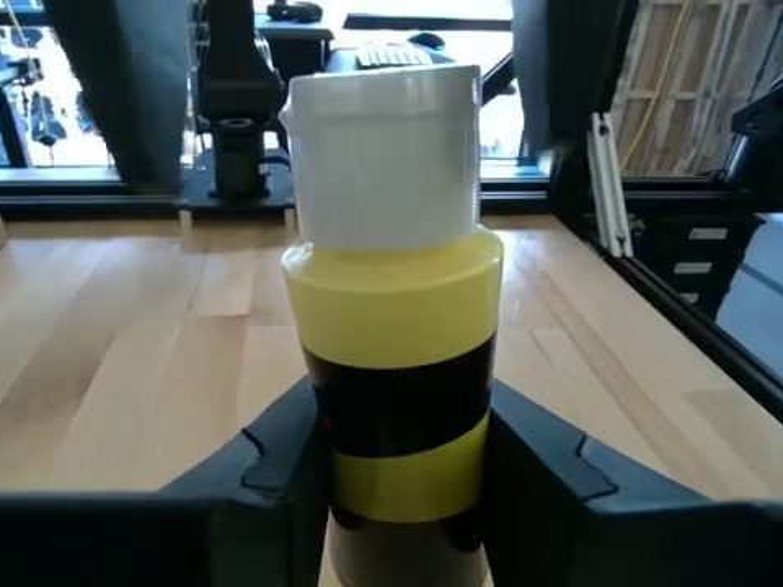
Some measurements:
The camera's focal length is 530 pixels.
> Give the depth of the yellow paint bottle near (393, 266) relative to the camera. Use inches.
Depth: 2.6 inches.
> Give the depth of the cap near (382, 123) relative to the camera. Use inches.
Depth: 2.4 inches.
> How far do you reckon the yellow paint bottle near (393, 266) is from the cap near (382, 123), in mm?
Around 17 millimeters, point to point.
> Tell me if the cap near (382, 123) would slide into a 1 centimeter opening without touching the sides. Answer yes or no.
no
